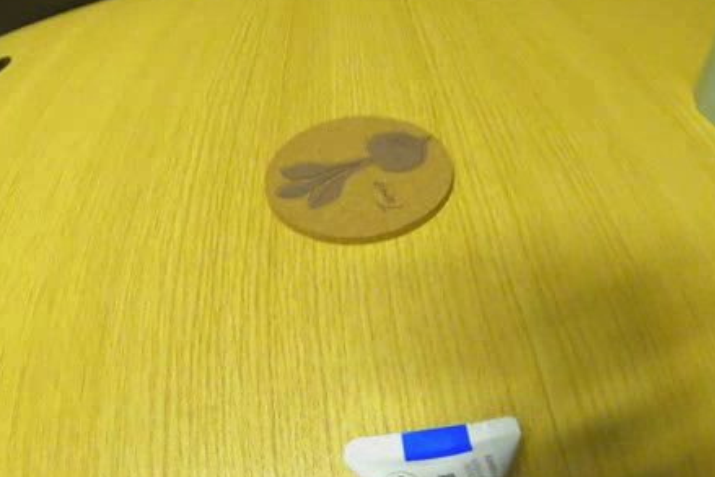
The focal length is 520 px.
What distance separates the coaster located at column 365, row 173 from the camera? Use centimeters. approx. 21.8 cm
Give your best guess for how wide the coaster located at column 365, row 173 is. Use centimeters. approx. 8.1 cm
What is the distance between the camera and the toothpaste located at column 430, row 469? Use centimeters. approx. 13.7 cm
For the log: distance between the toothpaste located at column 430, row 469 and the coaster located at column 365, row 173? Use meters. approx. 0.145 m
